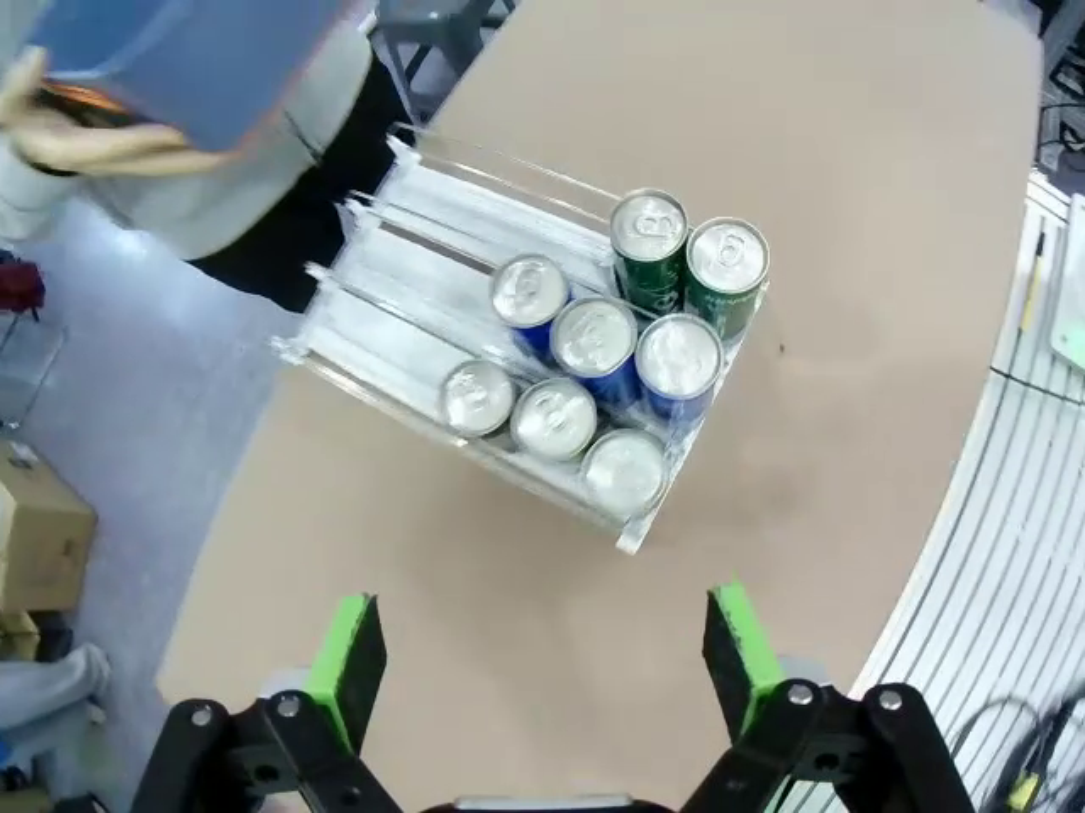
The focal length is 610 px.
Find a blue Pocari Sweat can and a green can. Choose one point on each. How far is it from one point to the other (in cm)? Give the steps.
Blue Pocari Sweat can: at (680, 351), depth ≈ 35.5 cm
Green can: at (729, 249), depth ≈ 36.0 cm
Gap in the image plane ≈ 7.4 cm
Depth gap = 36.0 − 35.5 = 0.5 cm
Distance = √(gap in the image plane² + depth gap²) = √(7.4² + 0.5²) = 7.4 cm
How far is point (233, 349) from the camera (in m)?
1.64
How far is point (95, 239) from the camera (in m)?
1.89
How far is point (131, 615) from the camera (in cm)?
156.0
